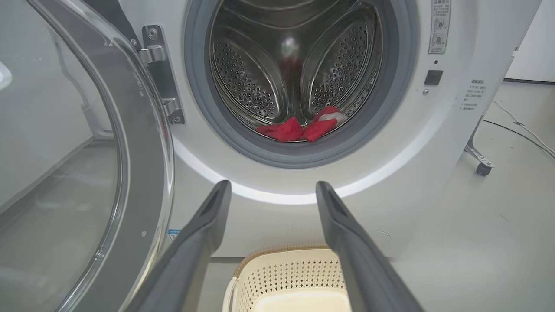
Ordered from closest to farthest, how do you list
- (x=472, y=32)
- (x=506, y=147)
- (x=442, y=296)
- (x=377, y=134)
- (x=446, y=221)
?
(x=472, y=32) → (x=377, y=134) → (x=442, y=296) → (x=446, y=221) → (x=506, y=147)

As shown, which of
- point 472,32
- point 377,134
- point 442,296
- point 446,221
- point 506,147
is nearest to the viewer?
point 472,32

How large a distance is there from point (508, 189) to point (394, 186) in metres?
0.81

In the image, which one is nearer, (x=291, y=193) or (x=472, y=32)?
(x=472, y=32)

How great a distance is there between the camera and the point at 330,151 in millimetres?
365

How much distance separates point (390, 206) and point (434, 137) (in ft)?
0.52

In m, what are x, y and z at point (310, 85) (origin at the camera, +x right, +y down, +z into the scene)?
(0.095, -0.186, 0.593)

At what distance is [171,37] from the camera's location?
0.28 metres

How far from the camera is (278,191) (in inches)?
16.27

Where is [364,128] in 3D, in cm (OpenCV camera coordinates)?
(14.2, -3.7, 34.3)

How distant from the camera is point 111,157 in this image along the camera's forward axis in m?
0.22

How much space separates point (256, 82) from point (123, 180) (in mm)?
467

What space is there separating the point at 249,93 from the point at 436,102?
464 mm

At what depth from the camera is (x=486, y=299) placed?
1.483ft

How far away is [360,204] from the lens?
40.8 centimetres

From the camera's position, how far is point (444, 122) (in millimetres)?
315

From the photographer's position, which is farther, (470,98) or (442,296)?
(442,296)

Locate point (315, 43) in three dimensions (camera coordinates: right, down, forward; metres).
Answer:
(0.096, -0.272, 0.528)

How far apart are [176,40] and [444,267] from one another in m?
0.76

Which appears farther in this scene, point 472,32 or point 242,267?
point 242,267

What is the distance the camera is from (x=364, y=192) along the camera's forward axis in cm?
39.0

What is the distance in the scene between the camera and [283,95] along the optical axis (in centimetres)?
62.8

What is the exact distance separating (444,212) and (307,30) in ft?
2.33
